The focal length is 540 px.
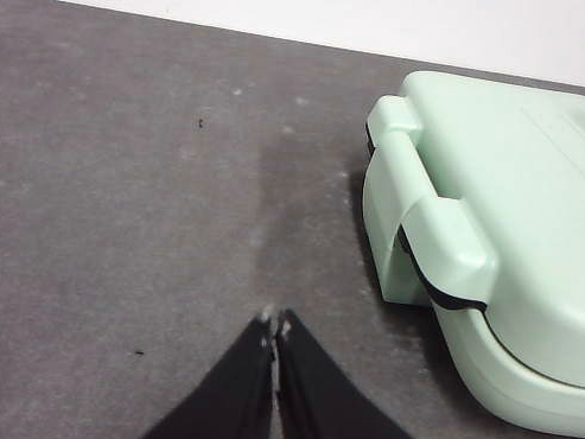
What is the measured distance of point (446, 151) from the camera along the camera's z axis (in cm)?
29.7

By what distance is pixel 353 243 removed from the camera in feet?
1.165

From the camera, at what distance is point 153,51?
57.5 centimetres

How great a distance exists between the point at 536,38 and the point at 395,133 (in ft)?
1.633

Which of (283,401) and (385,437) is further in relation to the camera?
(283,401)

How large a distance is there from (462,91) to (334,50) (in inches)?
13.85

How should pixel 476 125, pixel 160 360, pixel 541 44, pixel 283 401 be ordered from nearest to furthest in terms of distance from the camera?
pixel 283 401, pixel 160 360, pixel 476 125, pixel 541 44

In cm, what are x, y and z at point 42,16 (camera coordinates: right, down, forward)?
(-28.7, -23.4, 60.5)

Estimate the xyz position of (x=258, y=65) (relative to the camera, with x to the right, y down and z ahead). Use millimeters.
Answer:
(-38, -172, 596)

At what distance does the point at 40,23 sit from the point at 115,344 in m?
0.474

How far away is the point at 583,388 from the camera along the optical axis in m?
0.211

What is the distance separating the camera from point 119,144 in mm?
401

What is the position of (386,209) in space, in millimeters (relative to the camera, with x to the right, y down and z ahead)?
(52, -6, 303)

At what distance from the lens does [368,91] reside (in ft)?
1.923

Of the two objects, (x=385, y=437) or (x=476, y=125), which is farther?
(x=476, y=125)

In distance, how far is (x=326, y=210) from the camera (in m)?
0.381

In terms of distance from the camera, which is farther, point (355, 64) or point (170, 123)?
point (355, 64)

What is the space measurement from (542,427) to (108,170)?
29.5 cm

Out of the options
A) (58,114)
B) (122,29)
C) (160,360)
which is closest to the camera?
(160,360)

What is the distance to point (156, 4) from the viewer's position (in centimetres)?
66.0

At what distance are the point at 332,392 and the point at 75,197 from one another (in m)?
0.293

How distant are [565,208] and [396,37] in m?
0.503

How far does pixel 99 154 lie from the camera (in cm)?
38.3
